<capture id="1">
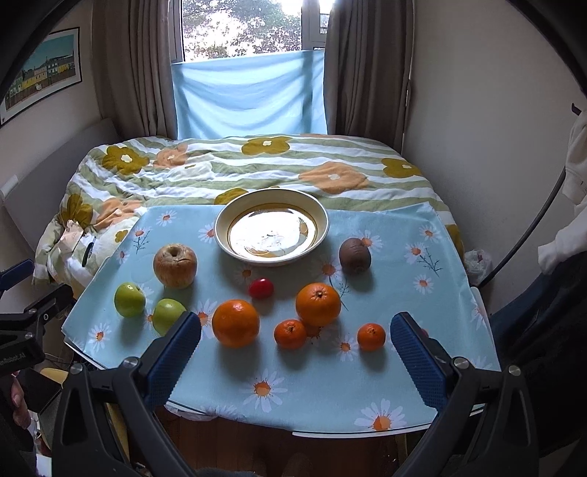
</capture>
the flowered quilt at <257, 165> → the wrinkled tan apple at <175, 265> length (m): 0.81
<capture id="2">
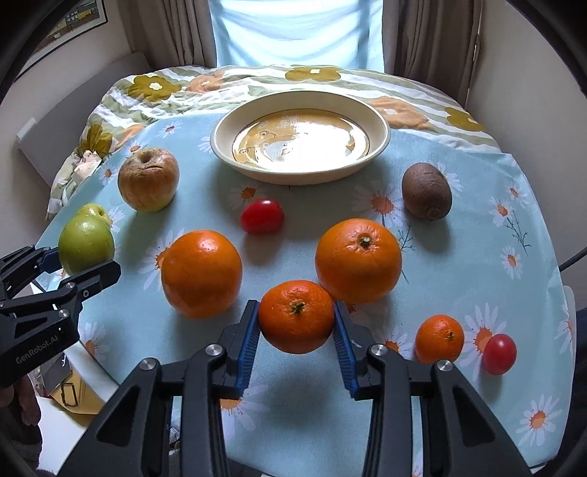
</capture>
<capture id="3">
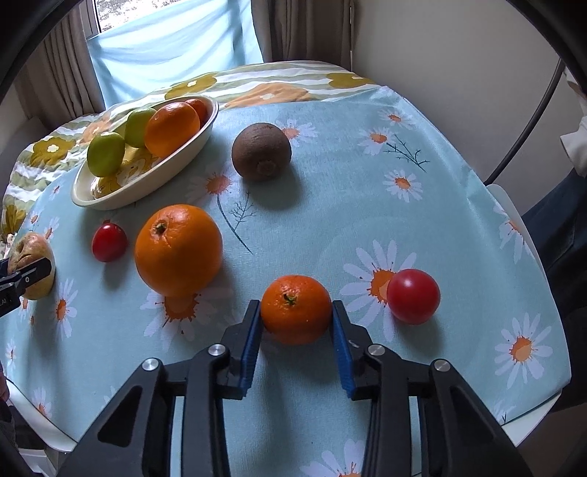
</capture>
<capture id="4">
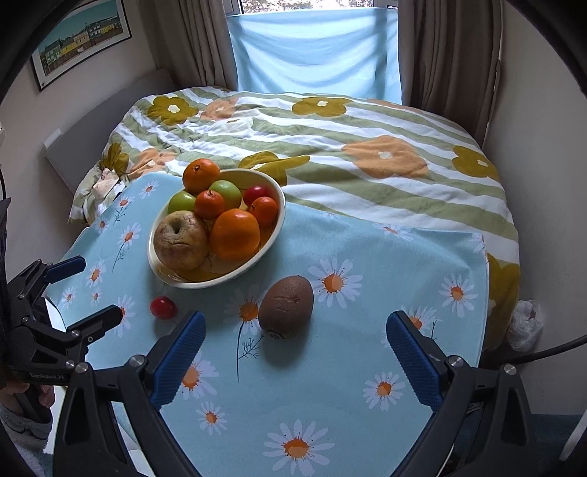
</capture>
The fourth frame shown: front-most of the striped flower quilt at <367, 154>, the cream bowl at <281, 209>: cream bowl
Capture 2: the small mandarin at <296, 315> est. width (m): 0.04
